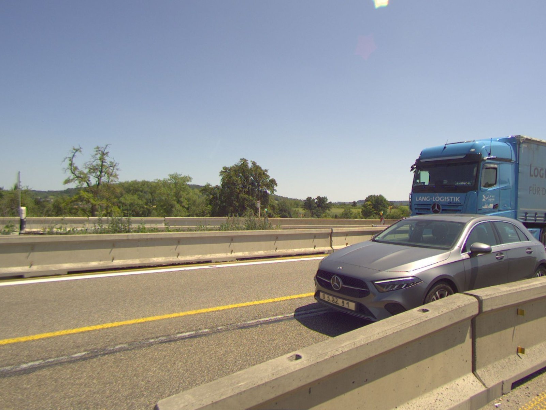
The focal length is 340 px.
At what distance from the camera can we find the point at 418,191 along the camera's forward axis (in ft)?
38.7

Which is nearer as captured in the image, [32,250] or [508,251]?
[508,251]

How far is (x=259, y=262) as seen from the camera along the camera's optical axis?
877cm

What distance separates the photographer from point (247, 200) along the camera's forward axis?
5834 cm

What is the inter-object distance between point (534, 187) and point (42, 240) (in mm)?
15299

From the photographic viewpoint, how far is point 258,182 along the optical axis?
61.1 meters

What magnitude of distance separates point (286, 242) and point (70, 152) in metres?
38.1

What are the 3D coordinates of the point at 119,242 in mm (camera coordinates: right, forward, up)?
(-3563, 7869, -837)

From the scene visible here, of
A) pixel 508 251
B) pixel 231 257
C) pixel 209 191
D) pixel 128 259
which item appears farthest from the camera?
pixel 209 191

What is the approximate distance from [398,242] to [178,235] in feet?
18.4

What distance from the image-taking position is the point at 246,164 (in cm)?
5813

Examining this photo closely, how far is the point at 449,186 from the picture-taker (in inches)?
424

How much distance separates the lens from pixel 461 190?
1047 centimetres

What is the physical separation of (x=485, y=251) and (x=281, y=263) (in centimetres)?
490

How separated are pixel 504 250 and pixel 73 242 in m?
8.17

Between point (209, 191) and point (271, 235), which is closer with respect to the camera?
point (271, 235)

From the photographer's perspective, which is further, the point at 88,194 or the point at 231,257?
the point at 88,194

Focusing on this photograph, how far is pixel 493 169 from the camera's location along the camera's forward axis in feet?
35.2

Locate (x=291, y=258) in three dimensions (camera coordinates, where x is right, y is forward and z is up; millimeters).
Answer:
(521, 9438, -1452)

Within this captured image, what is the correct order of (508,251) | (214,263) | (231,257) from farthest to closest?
(231,257)
(214,263)
(508,251)

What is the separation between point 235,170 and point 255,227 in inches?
1920

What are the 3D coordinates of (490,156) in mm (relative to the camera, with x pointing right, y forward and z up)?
(6845, 10418, 1455)

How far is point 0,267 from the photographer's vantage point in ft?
21.8
